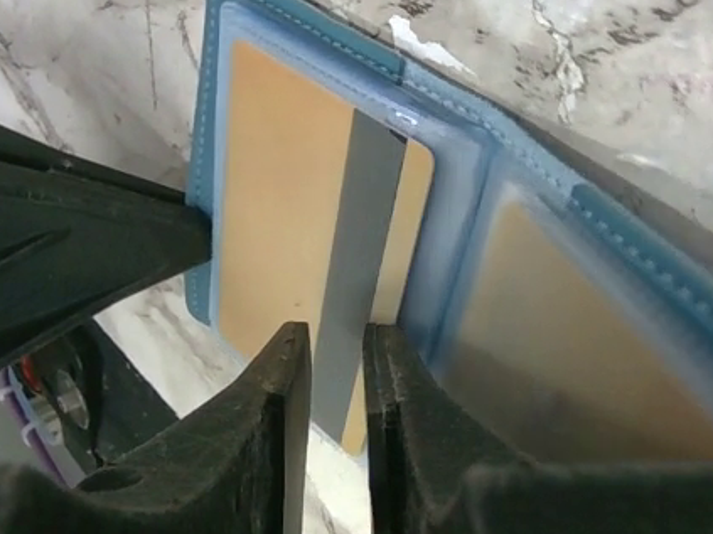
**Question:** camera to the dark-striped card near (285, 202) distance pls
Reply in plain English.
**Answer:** The scene depth at the dark-striped card near (285, 202) is 15.9 centimeters.

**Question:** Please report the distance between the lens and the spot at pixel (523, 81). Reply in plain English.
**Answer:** From where the picture was taken, the spot at pixel (523, 81) is about 11.6 centimeters away.

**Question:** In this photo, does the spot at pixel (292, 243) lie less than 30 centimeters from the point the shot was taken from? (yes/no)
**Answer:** yes

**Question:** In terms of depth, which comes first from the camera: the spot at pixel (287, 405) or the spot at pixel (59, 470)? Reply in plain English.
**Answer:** Of the spot at pixel (287, 405) and the spot at pixel (59, 470), the shallower in depth is the spot at pixel (287, 405).

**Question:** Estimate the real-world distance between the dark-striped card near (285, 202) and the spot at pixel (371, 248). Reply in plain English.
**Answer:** The 3D distance between the dark-striped card near (285, 202) and the spot at pixel (371, 248) comes to 2.6 centimeters.

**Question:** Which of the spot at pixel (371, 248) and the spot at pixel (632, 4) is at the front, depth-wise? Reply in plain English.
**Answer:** Of the spot at pixel (371, 248) and the spot at pixel (632, 4), the camera is closer to the spot at pixel (632, 4).

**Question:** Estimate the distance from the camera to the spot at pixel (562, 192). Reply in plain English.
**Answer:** The distance from the camera to the spot at pixel (562, 192) comes out to 11.3 centimeters.

